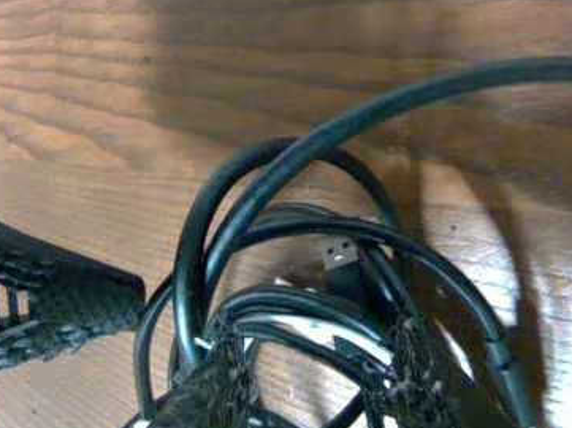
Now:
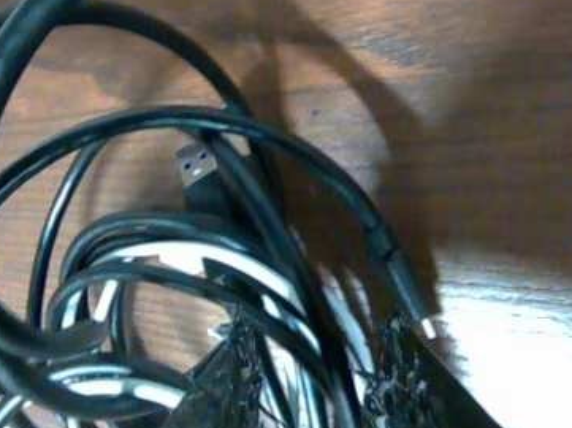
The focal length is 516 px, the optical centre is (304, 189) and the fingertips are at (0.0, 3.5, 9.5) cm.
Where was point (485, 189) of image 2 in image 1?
out of view
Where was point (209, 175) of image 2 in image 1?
[350, 264]
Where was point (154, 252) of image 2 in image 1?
[294, 323]
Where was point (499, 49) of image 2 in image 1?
out of view
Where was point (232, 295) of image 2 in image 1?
[356, 369]
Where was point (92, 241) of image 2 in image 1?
[243, 304]
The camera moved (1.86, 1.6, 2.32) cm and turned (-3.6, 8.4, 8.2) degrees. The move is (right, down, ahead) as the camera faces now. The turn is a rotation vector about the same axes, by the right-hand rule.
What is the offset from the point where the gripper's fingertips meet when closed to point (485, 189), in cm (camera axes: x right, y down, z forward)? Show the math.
Same point in image 1: out of view, so can't triangulate
Depth by eye ~ 11.3 cm
Right of the camera = (x - centre x) * depth / focal length = (485 - 304) * 11.3 / 516 = 4.0 cm
Down from the camera = (y - centre y) * depth / focal length = (189 - 189) * 11.3 / 516 = 0.0 cm
From the fingertips = (right, down, depth) - fingertips = (4.0, 0.0, 11.3) - (0.0, 3.5, 9.5) = (4.0, -3.5, 1.8) cm
Is that point where the fingertips would close? no
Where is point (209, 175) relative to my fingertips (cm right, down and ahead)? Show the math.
Same point in image 1: (350, 264)
Lens distortion: small
Corrected for the turn = (350, 264) rotated by (3.6, -8.4, -8.2) degrees = (282, 229)
Shift in x = 282 - 209 = 73 px
Pixels from centre = 282 - 304 = -22 px
Depth = (focal length * move right - pixels from centre * move ahead) / shift = (516 * 1.86 - (-22) * 2.32) / 73 = (959.76 - (-51.04)) / 73 = 1010.8 / 73 = 13.8 cm
Right of the camera = (x - centre x) * depth / focal length = (209 - 304) * 13.8 / 516 = -2.5 cm
Down from the camera = (y - centre y) * depth / focal length = (175 - 189) * 13.8 / 516 = -0.4 cm
From the fingertips = (right, down, depth) - fingertips = (-2.5, -0.4, 13.8) - (0.0, 3.5, 9.5) = (-2.5, -3.9, 4.3) cm
Is that point where the fingertips would close? no
